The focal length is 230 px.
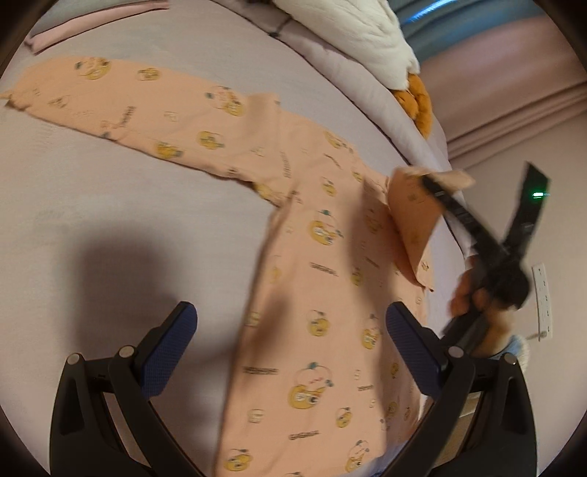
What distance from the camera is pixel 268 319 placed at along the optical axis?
0.604ft

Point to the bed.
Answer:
(91, 220)

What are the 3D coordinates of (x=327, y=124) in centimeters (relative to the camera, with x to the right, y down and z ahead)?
(5.9, -20.7, 36.2)

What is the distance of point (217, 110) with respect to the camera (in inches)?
8.94

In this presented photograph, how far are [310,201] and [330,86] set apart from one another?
1.227 feet

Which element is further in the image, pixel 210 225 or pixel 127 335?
pixel 210 225

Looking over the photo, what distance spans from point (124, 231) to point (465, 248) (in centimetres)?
105.9

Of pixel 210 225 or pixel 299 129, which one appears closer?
pixel 210 225

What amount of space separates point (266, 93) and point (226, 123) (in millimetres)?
93

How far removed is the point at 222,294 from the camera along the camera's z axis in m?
0.179

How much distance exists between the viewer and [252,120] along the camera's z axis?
0.249 metres

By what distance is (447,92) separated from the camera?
879 millimetres

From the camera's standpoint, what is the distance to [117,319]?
0.395ft

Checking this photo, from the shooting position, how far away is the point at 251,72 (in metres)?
0.286

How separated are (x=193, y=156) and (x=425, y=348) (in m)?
0.226

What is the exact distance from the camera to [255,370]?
0.528ft

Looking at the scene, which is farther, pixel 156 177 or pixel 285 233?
pixel 285 233

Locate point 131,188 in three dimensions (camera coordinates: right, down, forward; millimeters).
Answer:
(-140, -44, 151)
